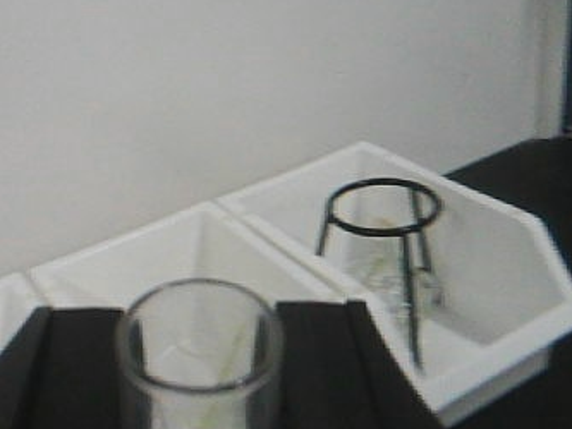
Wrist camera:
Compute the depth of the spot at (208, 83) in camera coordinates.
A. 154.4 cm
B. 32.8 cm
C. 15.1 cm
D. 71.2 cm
D
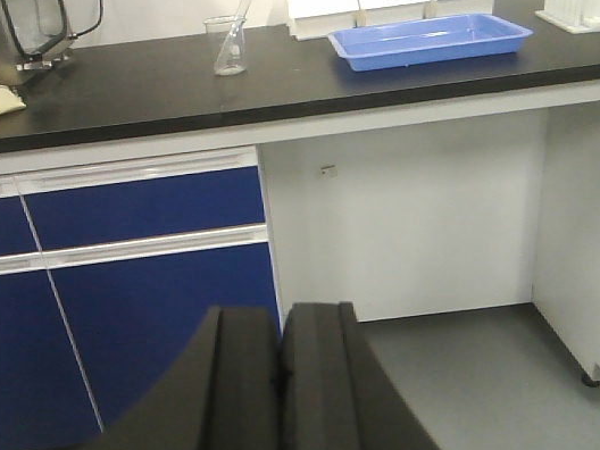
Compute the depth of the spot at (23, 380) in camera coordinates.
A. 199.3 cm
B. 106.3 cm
B
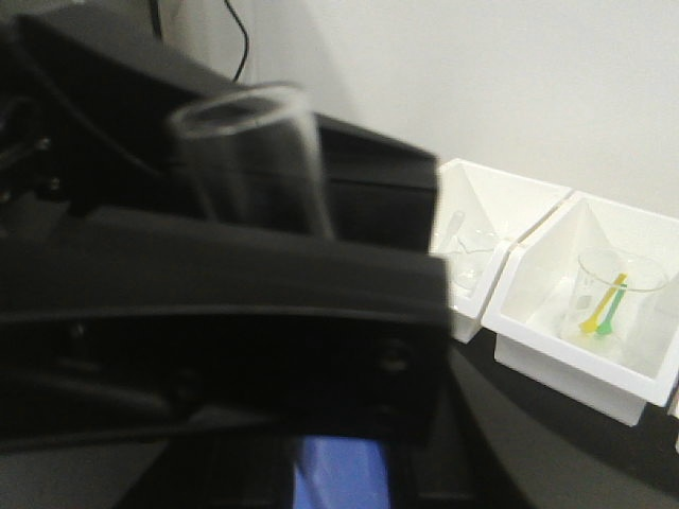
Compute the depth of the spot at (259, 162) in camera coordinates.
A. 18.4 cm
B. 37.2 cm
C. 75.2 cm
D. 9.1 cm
D
